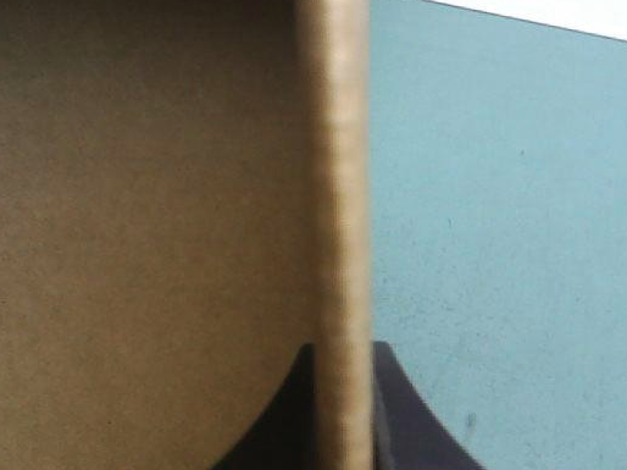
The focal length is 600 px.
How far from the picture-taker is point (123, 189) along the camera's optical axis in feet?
0.500

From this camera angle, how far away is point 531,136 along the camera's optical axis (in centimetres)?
49.3

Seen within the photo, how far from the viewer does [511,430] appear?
40.1cm

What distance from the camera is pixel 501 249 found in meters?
0.453

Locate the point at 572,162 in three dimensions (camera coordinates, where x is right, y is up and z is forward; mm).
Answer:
(210, 58, 482)

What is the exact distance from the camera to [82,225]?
0.156m

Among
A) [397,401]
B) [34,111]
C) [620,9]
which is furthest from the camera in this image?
[620,9]

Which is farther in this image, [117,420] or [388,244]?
[388,244]

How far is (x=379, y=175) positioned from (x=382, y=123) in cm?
4.9

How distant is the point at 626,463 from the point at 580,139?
24.9 cm

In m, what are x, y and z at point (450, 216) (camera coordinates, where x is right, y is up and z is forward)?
(0.107, 0.014, 0.465)

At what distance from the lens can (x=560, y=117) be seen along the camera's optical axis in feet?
1.640

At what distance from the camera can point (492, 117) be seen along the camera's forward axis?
1.645 ft

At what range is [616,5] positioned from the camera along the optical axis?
21.11 inches

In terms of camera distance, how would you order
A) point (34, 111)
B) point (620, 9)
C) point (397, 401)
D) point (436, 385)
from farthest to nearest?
point (620, 9) → point (436, 385) → point (34, 111) → point (397, 401)

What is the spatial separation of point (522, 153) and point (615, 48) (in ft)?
0.474

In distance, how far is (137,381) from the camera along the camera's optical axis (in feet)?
0.515

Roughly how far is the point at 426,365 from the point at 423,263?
0.077m

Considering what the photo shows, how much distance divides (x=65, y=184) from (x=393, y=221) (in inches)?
13.14

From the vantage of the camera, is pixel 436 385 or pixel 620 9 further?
pixel 620 9

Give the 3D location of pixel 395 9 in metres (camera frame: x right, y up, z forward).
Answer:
(0.076, 0.207, 0.551)

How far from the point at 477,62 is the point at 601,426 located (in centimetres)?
31.0

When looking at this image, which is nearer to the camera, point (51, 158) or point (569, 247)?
point (51, 158)
